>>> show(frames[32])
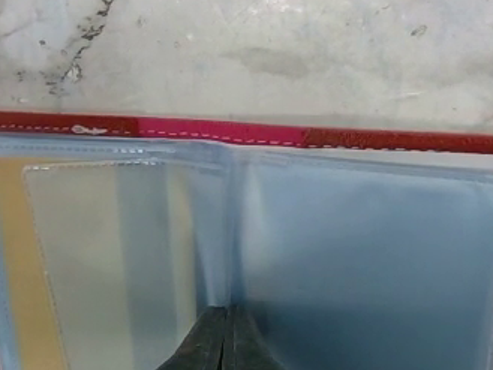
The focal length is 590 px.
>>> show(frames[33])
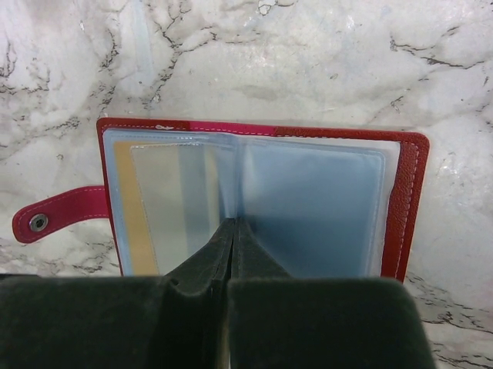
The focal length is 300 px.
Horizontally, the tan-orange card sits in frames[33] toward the left.
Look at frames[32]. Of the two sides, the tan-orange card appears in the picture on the left.
